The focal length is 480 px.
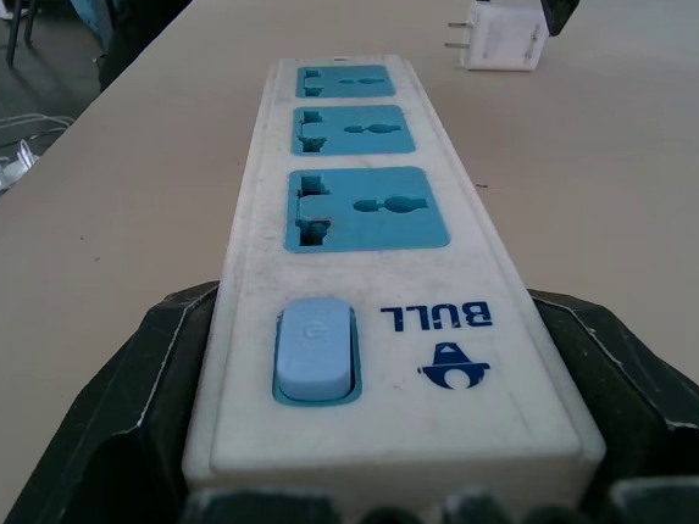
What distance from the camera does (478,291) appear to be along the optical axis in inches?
3.18

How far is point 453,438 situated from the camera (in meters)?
0.06

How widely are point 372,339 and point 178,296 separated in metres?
0.03

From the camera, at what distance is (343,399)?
0.07 meters

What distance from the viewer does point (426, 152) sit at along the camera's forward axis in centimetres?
12.2

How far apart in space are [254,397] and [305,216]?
0.144 ft

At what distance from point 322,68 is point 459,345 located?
0.14 m

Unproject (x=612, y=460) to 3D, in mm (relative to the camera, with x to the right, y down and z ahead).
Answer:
(34, 26, 63)

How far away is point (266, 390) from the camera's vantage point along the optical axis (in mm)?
66

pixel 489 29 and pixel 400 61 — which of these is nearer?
pixel 400 61

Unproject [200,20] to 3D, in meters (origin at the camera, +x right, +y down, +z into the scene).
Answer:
(-0.120, -0.196, 0.377)

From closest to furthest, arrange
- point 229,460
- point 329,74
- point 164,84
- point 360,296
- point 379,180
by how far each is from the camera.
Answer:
1. point 229,460
2. point 360,296
3. point 379,180
4. point 329,74
5. point 164,84

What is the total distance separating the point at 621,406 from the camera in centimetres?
6.3

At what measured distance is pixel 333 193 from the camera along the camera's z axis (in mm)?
107

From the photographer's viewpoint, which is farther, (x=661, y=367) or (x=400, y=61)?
(x=400, y=61)

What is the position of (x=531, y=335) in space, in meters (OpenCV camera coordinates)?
(0.027, 0.011, 0.074)

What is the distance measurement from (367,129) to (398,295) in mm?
69

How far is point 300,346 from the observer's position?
67mm

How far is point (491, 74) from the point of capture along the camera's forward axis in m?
0.32

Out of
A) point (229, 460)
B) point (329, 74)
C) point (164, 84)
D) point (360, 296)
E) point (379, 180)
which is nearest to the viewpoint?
point (229, 460)

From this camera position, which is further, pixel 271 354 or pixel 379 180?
pixel 379 180
